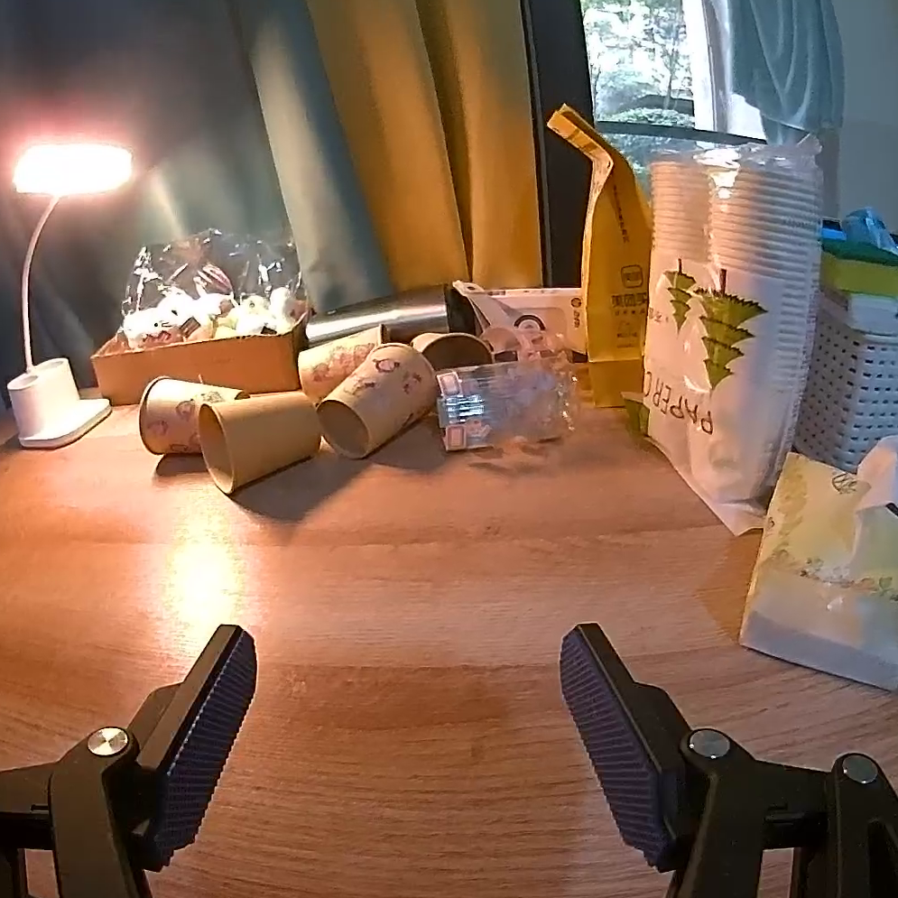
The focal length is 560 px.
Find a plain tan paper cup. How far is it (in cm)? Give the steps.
Location: (253, 437)
Endpoints: (249, 398), (270, 473)
Size in pixels = sqrt((270 - 249)^2 + (473 - 398)^2) = 78 px
Real size: about 5.8 cm
Distance from the camera = focal length * real size / size in pixels = 560 * 5.8 / 78 = 41.6 cm
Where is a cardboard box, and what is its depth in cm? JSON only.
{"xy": [258, 364], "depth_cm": 56.7}
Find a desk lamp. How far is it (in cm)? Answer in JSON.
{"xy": [52, 417], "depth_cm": 53.9}
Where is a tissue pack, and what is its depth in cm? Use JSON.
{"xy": [834, 604], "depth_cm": 18.6}
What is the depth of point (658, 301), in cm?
34.8
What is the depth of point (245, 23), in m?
0.41
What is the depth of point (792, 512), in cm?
23.1
